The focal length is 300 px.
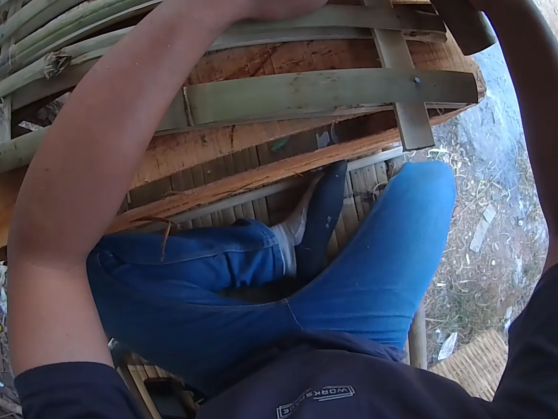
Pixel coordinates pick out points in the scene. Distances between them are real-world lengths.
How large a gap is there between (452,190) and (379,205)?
0.548ft

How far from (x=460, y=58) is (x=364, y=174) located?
36.9cm

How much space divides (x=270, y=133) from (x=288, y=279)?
36.7cm

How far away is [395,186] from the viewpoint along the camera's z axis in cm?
53.1

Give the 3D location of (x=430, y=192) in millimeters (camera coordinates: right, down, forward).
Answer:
(282, -29, 502)

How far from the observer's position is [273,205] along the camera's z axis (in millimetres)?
591

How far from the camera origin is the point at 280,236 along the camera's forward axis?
541 mm

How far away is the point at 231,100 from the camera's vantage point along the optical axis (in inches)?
8.01

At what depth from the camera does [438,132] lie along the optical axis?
1261 mm

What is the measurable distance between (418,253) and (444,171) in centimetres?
18.8

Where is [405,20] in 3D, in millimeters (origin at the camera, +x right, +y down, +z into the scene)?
(110, -167, 205)

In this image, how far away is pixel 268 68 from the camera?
228 mm

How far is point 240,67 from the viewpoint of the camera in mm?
226

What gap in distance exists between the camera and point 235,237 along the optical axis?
1.749ft

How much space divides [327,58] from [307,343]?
36.9 cm

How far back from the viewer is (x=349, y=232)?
59.9 centimetres

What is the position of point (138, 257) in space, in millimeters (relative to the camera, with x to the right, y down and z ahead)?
(-232, 80, 446)

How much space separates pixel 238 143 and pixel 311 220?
317 millimetres
